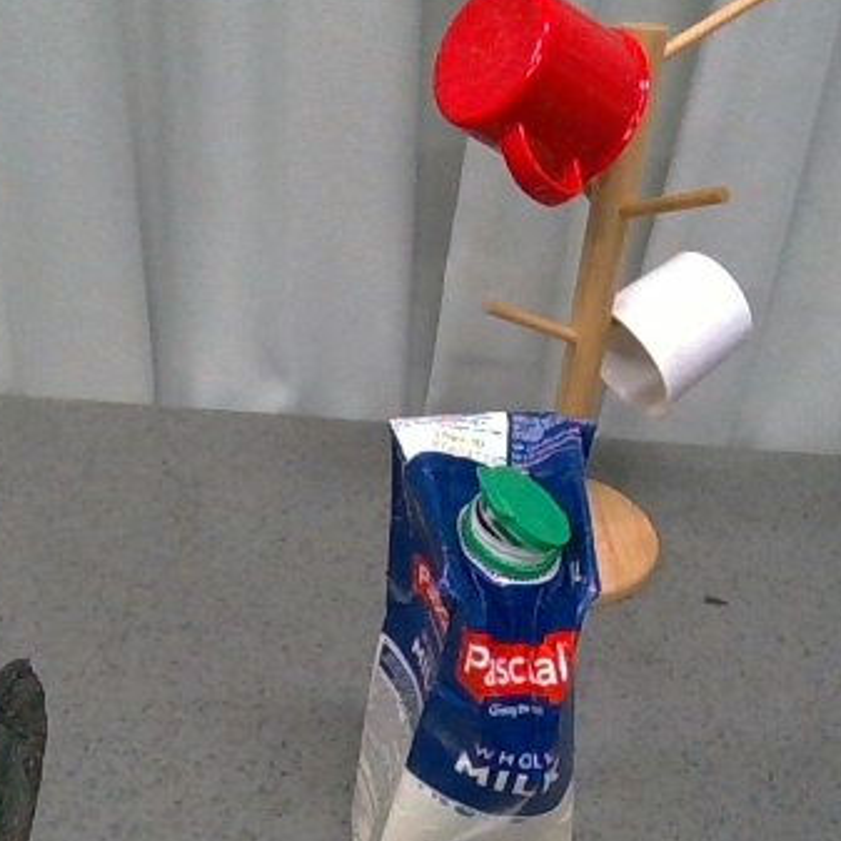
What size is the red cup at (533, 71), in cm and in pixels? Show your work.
Real size ≈ 9.1 cm
Opposite edges: (465, 7), (620, 152)
Apparent size = sqrt((620 - 465)^2 + (152 - 7)^2) = 212 px
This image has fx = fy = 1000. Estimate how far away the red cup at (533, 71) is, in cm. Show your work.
Distance from the camera = focal length * real size / apparent size = 1000 * 9.1 / 212 = 42.9 cm
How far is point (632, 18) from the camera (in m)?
0.58
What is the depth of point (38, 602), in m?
0.54
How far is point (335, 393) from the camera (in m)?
0.72
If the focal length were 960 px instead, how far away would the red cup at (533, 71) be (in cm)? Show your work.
Distance from the camera = focal length * real size / apparent size = 960 * 9.1 / 212 = 41.2 cm
